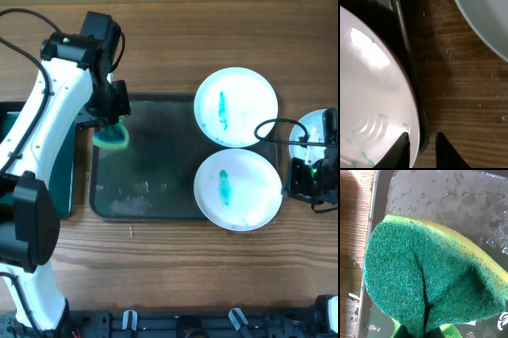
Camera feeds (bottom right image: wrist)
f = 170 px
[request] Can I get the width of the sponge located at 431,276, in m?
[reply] Close to 0.065 m.
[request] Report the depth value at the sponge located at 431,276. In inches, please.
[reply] 3.2 in, roughly.
